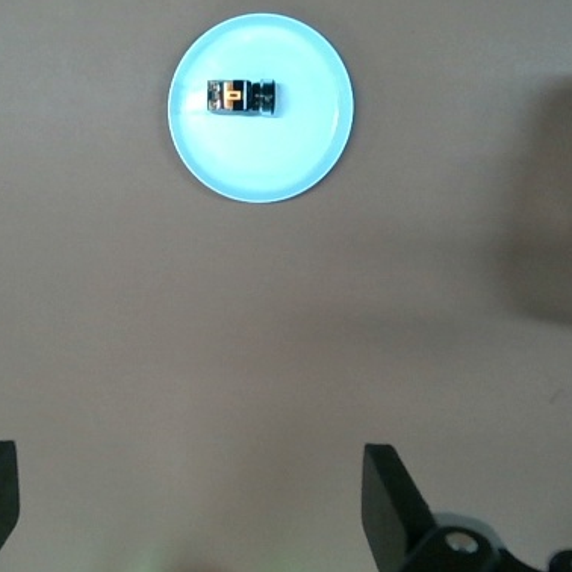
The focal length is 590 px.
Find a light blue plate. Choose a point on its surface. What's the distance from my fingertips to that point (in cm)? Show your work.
Where the fingertips would meet: pixel (190, 476), depth ≈ 16.4 cm
Light blue plate: pixel (254, 158), depth ≈ 60.7 cm
Ahead = object depth − fingertip depth = 60.7 − 16.4 = 44.3 cm
Right of the fingertips ≈ 3.9 cm
Down from the fingertips ≈ -16.2 cm
Total distance = √(ahead² + right² + down²) = √(44.3² + 3.9² + (-16.2)²) = 47.3 cm
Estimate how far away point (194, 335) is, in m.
0.652
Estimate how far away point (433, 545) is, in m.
0.106
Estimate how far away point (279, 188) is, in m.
0.608
